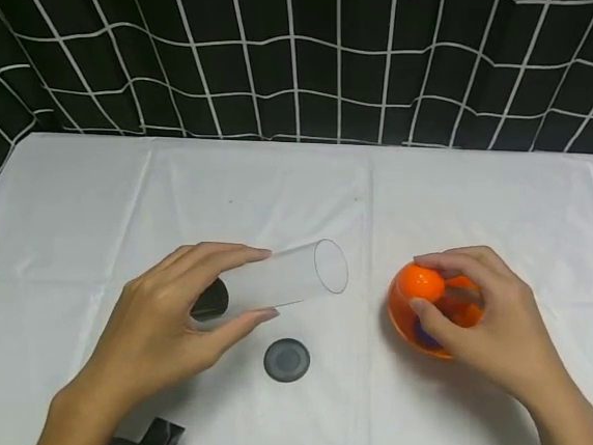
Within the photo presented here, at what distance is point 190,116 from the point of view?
2.301 feet

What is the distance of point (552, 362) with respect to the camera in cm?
40.3

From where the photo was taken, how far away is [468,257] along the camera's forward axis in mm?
444

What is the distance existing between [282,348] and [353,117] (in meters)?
0.311

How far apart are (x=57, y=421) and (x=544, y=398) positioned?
0.341 metres

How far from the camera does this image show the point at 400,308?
0.489m

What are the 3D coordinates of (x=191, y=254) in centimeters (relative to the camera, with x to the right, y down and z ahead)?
(-7.7, 2.6, 41.4)

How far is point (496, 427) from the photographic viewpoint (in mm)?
498

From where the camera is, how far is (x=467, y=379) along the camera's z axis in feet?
1.705

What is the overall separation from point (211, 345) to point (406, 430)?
0.723 ft

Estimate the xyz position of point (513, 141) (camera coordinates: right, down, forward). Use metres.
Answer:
(0.270, -0.111, 0.645)

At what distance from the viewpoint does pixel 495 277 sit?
16.37 inches

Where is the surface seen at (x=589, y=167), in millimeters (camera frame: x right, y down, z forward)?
(367, -76, 646)

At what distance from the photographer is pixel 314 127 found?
2.242ft

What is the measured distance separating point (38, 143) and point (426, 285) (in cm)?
53.8

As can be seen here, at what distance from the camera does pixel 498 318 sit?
407mm

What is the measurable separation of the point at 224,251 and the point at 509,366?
22.9 centimetres

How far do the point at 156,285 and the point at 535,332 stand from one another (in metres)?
0.283
